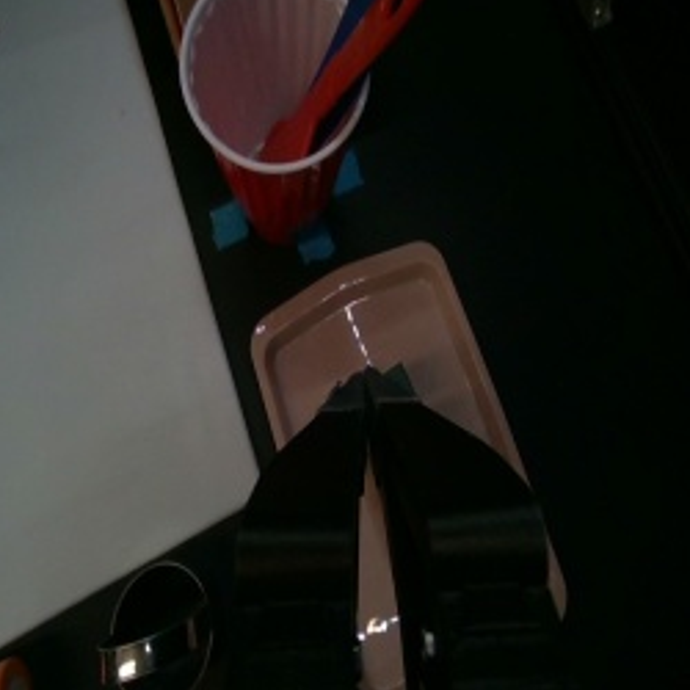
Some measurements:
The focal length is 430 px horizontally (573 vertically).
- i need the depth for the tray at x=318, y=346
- approx. 304 millimeters
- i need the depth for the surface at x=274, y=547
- approx. 71 millimeters
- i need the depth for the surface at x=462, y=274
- approx. 323 millimeters
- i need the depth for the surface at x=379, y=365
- approx. 306 millimeters
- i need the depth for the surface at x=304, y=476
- approx. 84 millimeters
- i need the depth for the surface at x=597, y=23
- approx. 376 millimeters
